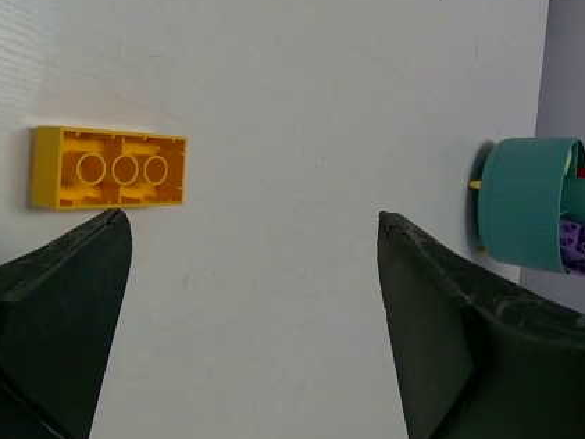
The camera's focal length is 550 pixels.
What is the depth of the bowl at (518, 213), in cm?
58.4
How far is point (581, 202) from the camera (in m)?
0.558
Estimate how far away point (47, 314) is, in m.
0.096
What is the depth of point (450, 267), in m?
0.101
